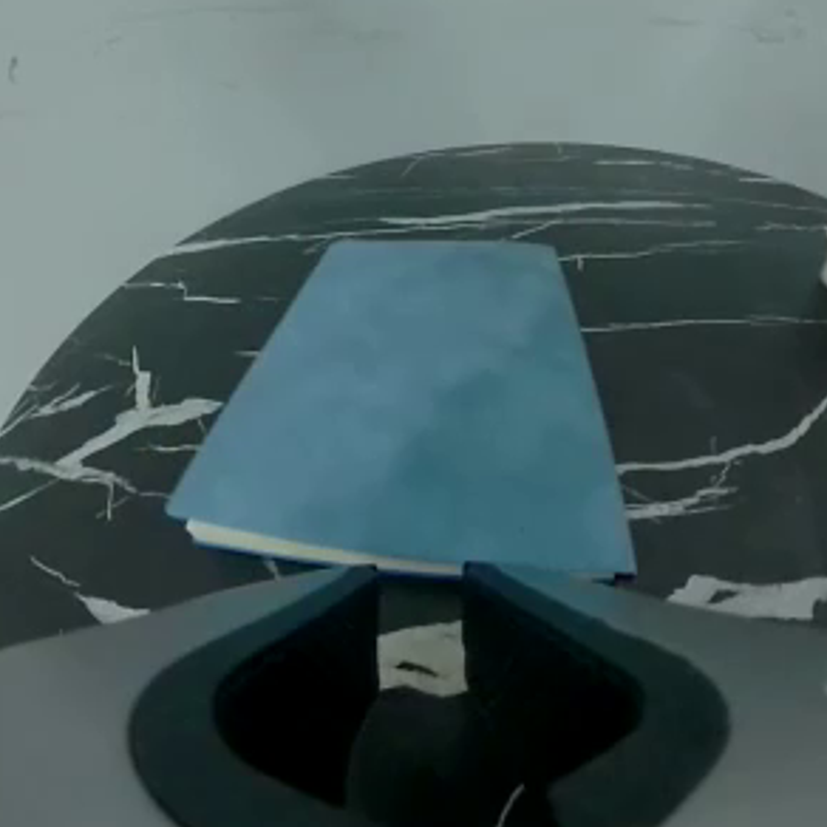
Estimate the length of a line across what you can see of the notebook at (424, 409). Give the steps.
Real span: about 16.6 cm
Opposite edges: (225, 409), (599, 409)
Apparent span = 599 - 225 = 374 px
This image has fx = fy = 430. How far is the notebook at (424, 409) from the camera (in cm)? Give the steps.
Distance = focal length * real span / apparent span = 430 * 16.6 / 374 = 19.1 cm
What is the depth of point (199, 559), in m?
0.130
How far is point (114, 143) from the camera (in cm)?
31.2
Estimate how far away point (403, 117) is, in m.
0.549
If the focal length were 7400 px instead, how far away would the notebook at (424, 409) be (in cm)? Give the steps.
Distance = focal length * real span / apparent span = 7400 * 16.6 / 374 = 328.4 cm
